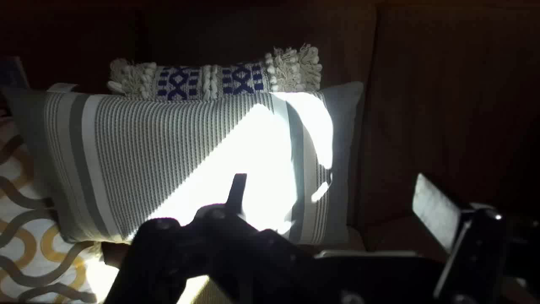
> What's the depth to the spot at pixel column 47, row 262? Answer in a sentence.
The distance between the lens and the spot at pixel column 47, row 262 is 25.9 inches.
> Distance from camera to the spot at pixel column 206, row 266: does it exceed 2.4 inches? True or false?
true
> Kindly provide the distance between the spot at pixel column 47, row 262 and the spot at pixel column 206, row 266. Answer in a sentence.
The distance separating the spot at pixel column 47, row 262 and the spot at pixel column 206, row 266 is roughly 28.8 inches.
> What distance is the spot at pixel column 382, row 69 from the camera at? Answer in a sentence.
The distance between the lens and the spot at pixel column 382, row 69 is 30.1 inches.
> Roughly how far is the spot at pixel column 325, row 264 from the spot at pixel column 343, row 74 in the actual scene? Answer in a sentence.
In the real scene, the spot at pixel column 325, row 264 and the spot at pixel column 343, row 74 are separated by 27.9 inches, point to point.
